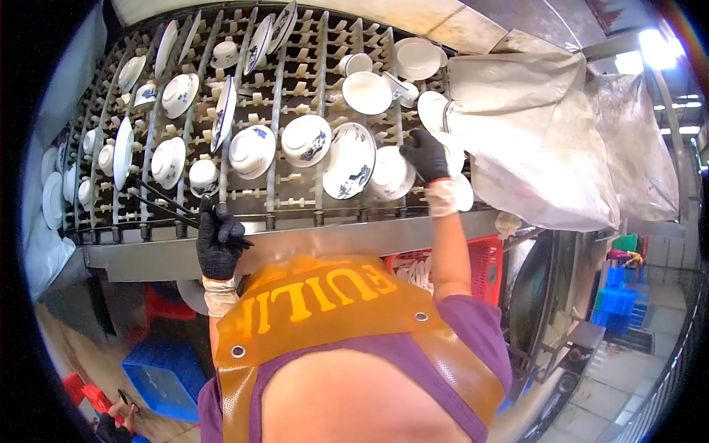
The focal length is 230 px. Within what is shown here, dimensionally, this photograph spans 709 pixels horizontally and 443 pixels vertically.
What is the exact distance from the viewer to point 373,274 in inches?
11.16

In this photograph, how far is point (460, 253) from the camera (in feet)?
1.290

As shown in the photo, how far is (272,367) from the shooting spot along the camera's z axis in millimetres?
148

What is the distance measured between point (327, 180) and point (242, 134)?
0.211 m

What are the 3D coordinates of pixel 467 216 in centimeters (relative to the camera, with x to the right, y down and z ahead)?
(30.7, -1.0, 68.1)

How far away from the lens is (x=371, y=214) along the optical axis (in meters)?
0.533

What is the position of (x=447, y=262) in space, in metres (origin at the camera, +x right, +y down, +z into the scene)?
(0.137, 0.076, 0.387)

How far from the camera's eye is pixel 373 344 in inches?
6.78

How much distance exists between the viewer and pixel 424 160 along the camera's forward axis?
0.433m

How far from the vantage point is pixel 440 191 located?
388mm

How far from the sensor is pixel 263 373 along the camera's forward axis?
144 mm

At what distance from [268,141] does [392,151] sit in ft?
0.852

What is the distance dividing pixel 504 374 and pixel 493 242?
2.588 feet

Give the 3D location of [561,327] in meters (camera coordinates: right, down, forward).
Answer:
(1.675, 0.945, 1.285)

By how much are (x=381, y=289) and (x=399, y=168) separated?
0.273 m

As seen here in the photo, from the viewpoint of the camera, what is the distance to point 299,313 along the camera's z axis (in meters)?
0.208

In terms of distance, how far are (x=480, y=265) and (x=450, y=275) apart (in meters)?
0.630
